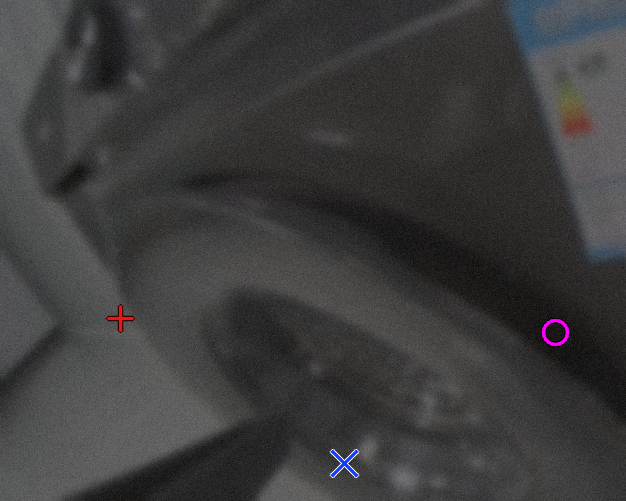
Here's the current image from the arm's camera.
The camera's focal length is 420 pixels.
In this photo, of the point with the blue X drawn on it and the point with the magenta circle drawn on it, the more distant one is the point with the blue X drawn on it.
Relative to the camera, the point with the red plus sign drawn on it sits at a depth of 2365 mm.
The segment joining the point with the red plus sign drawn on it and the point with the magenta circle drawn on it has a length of 2507 mm.
